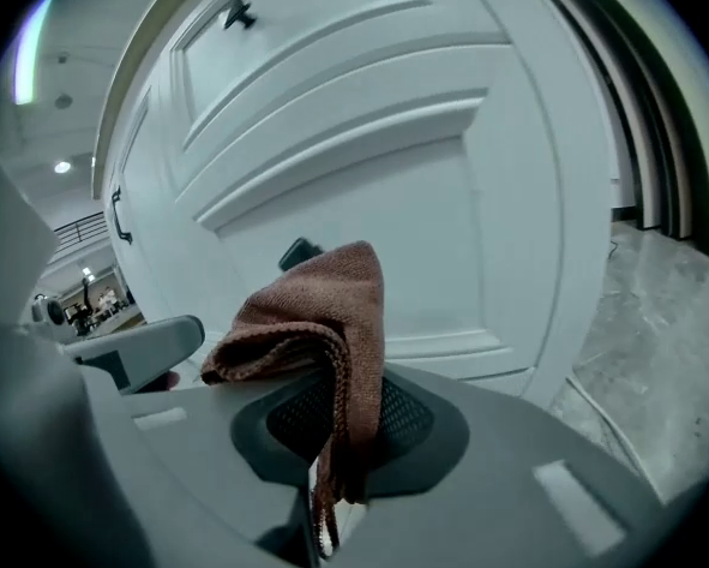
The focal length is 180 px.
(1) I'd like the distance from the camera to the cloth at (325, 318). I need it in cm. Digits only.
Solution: 8.2
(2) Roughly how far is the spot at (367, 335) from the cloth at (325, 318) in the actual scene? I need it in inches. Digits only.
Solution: 0.8
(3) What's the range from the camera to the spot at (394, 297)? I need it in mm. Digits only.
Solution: 118
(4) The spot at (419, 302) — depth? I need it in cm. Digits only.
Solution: 11.4
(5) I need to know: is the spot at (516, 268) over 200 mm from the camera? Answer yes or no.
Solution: No
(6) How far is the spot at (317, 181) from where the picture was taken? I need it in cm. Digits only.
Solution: 9.7
